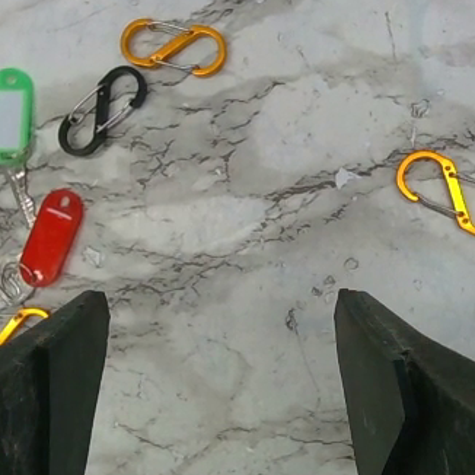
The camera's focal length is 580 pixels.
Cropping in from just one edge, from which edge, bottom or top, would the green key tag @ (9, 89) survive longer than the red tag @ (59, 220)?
Bottom
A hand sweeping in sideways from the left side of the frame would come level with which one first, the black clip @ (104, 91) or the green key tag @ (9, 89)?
The green key tag
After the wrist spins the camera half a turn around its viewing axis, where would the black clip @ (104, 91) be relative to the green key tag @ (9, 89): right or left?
Left
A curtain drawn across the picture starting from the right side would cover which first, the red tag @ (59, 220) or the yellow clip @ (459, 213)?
The yellow clip
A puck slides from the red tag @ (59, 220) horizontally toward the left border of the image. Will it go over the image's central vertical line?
No
